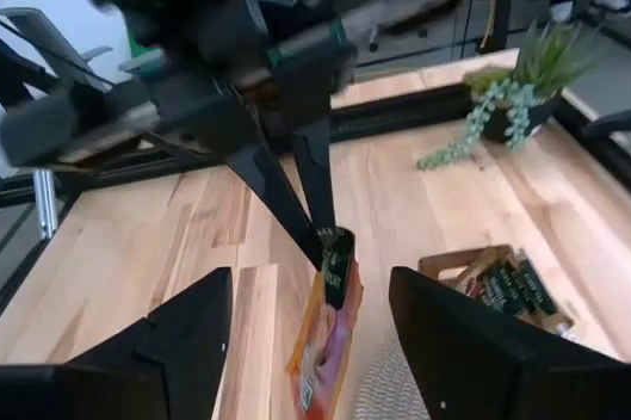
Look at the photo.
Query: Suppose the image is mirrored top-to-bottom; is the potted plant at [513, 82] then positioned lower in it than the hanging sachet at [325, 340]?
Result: yes
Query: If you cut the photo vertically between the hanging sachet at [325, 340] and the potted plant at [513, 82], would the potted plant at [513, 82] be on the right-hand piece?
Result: yes
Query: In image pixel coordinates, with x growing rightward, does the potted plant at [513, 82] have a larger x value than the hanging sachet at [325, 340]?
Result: yes
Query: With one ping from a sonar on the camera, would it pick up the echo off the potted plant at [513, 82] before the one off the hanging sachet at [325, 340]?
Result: no
